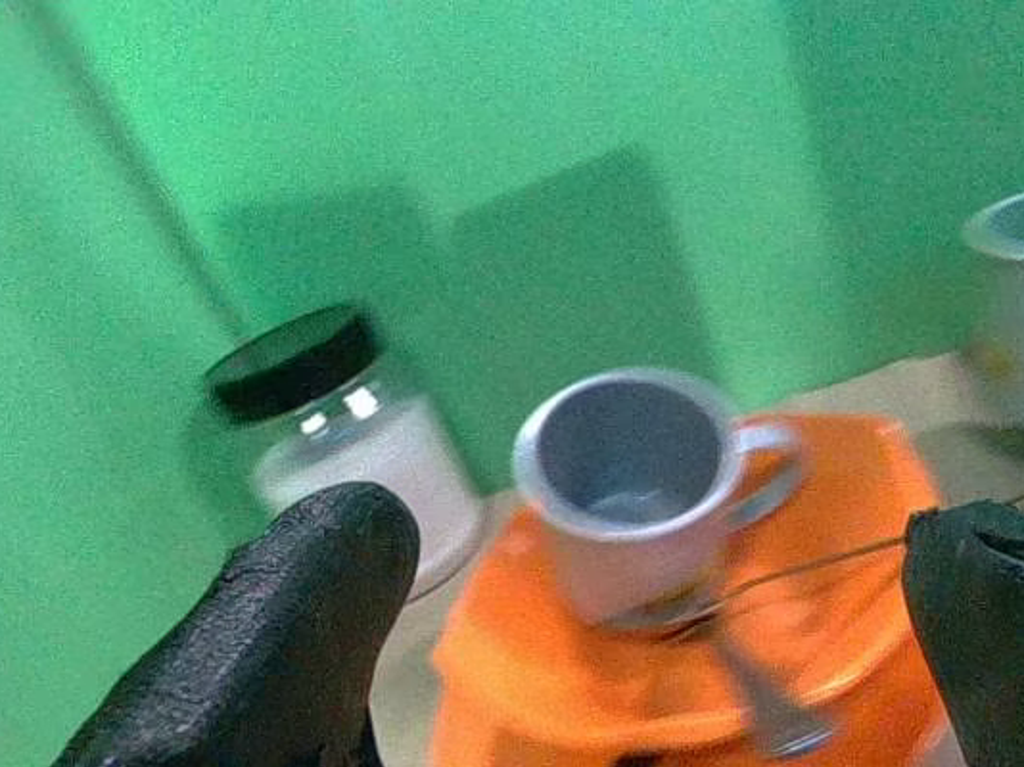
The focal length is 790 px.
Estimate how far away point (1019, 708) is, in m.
0.07
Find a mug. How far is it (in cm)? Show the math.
Location: (631, 459)
Edges: (540, 406), (721, 551)
Span in pixels = sqrt((721 - 540)^2 + (551 - 406)^2) = 232 px
Actual span: about 8.9 cm
Depth = focal length * actual span / span in pixels = 790 * 8.9 / 232 = 30.3 cm
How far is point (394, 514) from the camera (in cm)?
9.4
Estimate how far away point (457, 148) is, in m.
0.41
